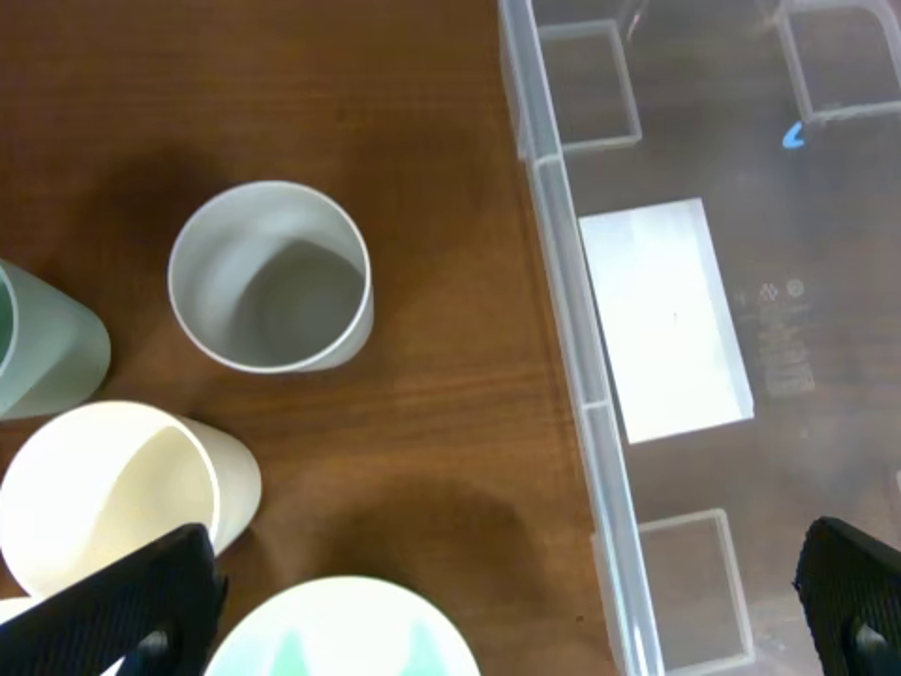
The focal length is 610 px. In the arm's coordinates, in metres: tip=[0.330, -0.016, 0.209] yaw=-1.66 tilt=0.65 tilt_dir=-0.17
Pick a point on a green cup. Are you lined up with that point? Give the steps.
Green cup: at (19, 322)
Going straight down, the gripper lands at: (486, 486)
Offset right in the picture ≈ -0.178 m
Offset up in the picture ≈ 0.063 m
Picture right, in the arm's axes = (cos(yaw), sin(yaw)) = (cos(-1.66), sin(-1.66)) = (-0.089, -0.996)
Picture up, in the arm's axes = (-sin(yaw), cos(yaw)) = (0.996, -0.089)
Move = offset right × picture right + offset up × picture up = -0.178 × (-0.089, -0.996) + 0.063 × (0.996, -0.089) = (0.079, 0.172) m
Target = tip + move = (0.330, -0.016) + (0.079, 0.172) = (0.409, 0.156) m
Distance to move = √(0.079² + 0.172²) = 0.189 m
Lined up (within 0.02 m)? 0.189 ≥ 0.02, so no
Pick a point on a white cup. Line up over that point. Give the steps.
White cup: at (271, 271)
Going straight down, the gripper lands at: (486, 486)
Offset right in the picture ≈ -0.110 m
Offset up in the picture ≈ 0.106 m
Picture right, in the arm's axes = (cos(yaw), sin(yaw)) = (cos(-1.66), sin(-1.66)) = (-0.089, -0.996)
Picture up, in the arm's axes = (-sin(yaw), cos(yaw)) = (0.996, -0.089)
Move = offset right × picture right + offset up × picture up = -0.110 × (-0.089, -0.996) + 0.106 × (0.996, -0.089) = (0.115, 0.100) m
Target = tip + move = (0.330, -0.016) + (0.115, 0.100) = (0.445, 0.084) m
Distance to move = √(0.115² + 0.100²) = 0.152 m
Lined up before the move (within 0.02 m)? 0.152 ≥ 0.02, so no
